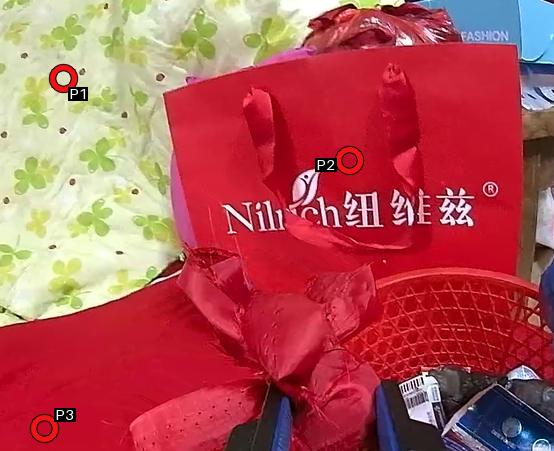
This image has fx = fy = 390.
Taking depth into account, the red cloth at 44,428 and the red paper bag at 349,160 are 560 mm apart.
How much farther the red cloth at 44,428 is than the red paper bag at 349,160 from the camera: 99 mm.
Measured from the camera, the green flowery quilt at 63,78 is 888 mm away.
